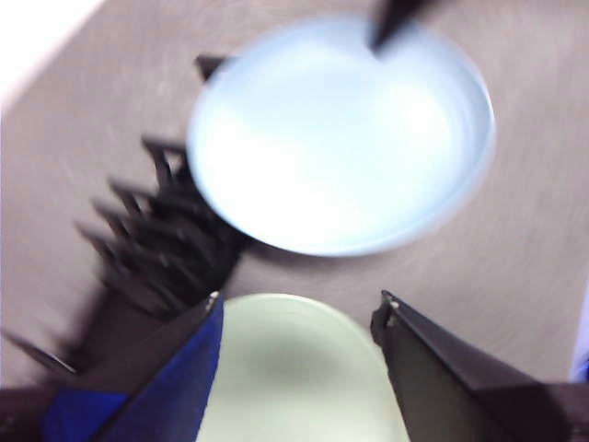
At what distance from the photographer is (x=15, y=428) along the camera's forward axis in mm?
52

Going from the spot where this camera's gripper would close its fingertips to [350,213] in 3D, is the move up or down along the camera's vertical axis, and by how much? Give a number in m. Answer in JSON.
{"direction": "up", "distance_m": 0.033}

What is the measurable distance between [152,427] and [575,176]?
1.146 feet

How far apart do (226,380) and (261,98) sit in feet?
0.736

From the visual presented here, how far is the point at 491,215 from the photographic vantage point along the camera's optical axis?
321mm

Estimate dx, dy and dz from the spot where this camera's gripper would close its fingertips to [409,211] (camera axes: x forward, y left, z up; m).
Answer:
(0.178, -0.080, 0.034)

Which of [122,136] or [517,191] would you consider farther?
[122,136]

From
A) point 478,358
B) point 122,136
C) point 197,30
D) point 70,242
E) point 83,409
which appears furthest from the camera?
point 197,30

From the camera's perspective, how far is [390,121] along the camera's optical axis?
324 mm

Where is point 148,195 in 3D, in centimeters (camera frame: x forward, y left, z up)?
(36.0, 13.1, 2.2)

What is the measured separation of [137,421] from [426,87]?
316 millimetres

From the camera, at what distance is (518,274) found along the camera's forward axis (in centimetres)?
30.0

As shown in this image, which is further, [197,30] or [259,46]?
[197,30]

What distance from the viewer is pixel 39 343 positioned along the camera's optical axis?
0.414 m

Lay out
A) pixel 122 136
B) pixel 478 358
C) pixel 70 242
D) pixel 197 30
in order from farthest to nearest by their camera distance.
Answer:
pixel 197 30
pixel 122 136
pixel 70 242
pixel 478 358

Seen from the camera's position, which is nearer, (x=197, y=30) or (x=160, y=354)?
(x=160, y=354)

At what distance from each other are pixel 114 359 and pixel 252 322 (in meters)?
0.264

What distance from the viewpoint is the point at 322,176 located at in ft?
1.073

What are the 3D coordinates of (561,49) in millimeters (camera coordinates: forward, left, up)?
(389, -242, 160)

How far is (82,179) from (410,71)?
40.8 cm

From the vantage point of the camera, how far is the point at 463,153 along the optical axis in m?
0.317

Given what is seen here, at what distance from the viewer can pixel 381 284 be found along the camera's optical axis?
322mm

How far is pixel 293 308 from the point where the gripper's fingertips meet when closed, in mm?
207

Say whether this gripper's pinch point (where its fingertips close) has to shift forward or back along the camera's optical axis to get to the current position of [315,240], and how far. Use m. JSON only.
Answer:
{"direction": "forward", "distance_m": 0.183}

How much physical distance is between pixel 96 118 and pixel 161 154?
9.51 inches

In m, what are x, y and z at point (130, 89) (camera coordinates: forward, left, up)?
(0.579, 0.236, 0.182)

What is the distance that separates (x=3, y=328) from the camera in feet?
1.450
